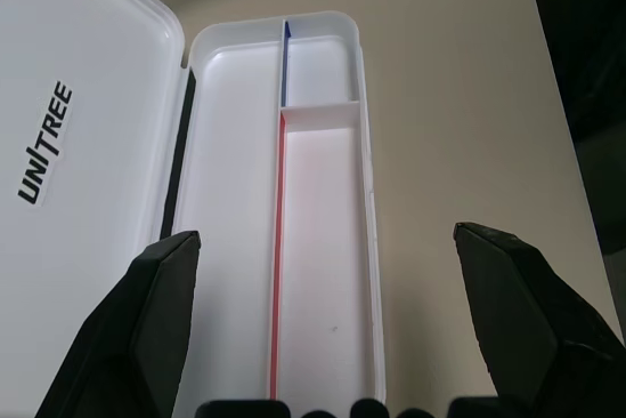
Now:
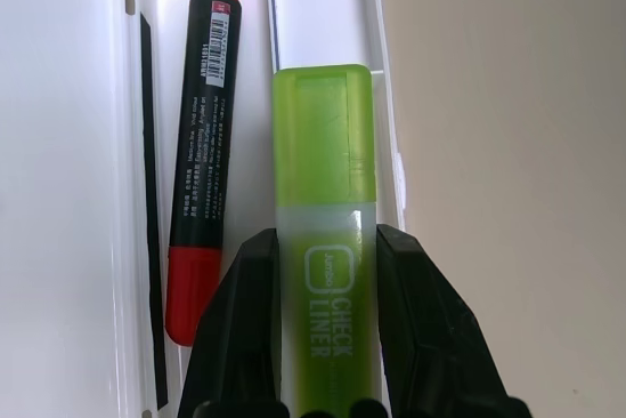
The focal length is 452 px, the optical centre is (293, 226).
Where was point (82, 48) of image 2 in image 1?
[146, 82]
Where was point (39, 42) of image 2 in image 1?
[117, 70]
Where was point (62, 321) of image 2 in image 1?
[86, 251]
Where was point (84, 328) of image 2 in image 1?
[102, 264]
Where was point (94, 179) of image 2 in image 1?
[134, 165]
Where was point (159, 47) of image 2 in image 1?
[200, 95]
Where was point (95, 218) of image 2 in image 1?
[129, 190]
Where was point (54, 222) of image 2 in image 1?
[98, 181]
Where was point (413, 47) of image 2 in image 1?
[390, 100]
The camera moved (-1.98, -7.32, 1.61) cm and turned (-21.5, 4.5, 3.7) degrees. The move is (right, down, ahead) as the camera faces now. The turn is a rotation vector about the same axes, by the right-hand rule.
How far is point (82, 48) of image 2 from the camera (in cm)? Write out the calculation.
Match in image 1: (146, 82)
Lens distortion: small
Without the rotation = (146, 82) rotated by (21.5, -4.5, -3.7) degrees = (48, -137)
Parallax in y = -137 - 48 = -185 px
Pixels from centre = -137 - 226 = -363 px
Depth = (focal length · move down - pixels from centre · move ahead) / parallax = (452 · (-7.32) - (-363) · 1.61) / (-185) = (-3308.64 - (-584.43)) / (-185) = -2724.21 / (-185) = 14.7 cm
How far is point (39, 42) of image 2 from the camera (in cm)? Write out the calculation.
Match in image 1: (117, 70)
Lens distortion: small
Without the rotation = (117, 70) rotated by (21.5, -4.5, -3.7) degrees = (6, -155)
Parallax in y = -155 - 42 = -197 px
Pixels from centre = -155 - 226 = -381 px
Depth = (focal length · move down - pixels from centre · move ahead) / parallax = (452 · (-7.32) - (-381) · 1.61) / (-197) = (-3308.64 - (-613.41)) / (-197) = -2695.23 / (-197) = 13.7 cm
